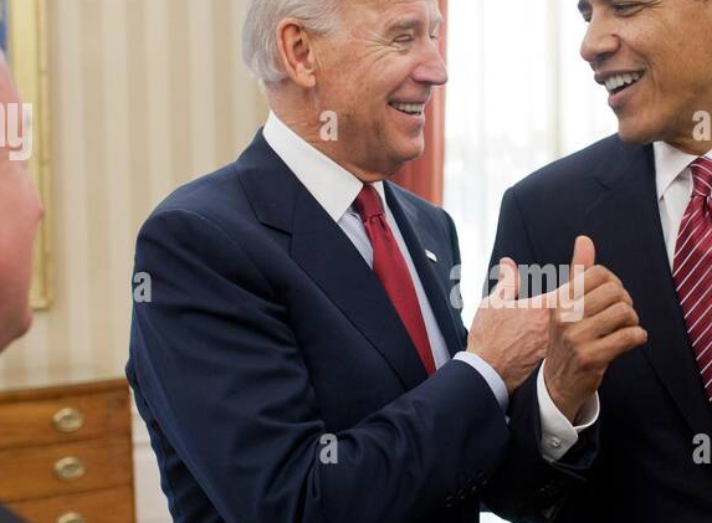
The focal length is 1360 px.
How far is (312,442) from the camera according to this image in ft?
5.28

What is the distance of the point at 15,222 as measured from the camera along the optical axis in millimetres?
910

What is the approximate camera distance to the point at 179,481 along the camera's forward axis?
177cm

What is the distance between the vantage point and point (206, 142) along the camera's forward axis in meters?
5.65

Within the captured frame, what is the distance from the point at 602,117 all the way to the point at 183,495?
374cm

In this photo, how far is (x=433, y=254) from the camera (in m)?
2.01

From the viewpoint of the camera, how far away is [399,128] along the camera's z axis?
74.6 inches

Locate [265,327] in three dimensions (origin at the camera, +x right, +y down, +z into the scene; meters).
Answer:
(-0.11, 0.08, 1.66)

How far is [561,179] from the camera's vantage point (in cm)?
200

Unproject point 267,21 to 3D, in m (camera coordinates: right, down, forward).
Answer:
(-0.12, -0.33, 1.91)

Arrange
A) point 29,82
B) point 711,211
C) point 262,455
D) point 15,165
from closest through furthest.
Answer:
point 15,165 → point 262,455 → point 711,211 → point 29,82

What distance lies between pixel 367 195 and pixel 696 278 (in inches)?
18.6

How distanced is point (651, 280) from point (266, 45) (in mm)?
622

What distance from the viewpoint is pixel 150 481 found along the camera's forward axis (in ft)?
18.6

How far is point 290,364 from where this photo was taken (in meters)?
1.65

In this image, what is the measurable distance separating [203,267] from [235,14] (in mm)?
4143

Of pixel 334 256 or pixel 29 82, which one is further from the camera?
pixel 29 82

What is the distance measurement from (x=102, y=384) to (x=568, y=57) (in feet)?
6.97

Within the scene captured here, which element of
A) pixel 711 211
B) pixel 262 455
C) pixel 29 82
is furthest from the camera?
pixel 29 82

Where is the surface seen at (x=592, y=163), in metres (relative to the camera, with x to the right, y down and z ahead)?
(0.35, -0.15, 1.99)

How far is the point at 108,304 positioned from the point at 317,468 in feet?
13.3

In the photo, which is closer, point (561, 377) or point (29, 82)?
point (561, 377)

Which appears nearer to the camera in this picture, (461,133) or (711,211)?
(711,211)
